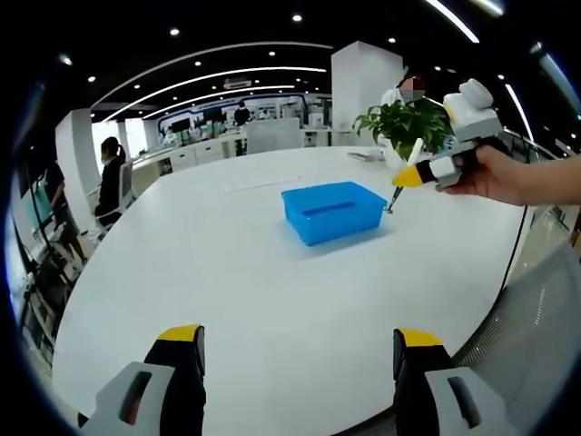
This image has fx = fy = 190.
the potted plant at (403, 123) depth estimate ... 52.5 centimeters
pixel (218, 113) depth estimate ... 392.1 centimeters
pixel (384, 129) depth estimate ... 61.4 centimeters
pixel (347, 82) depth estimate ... 228.8 centimeters
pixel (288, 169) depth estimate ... 68.4 centimeters
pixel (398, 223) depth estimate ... 35.8 centimeters
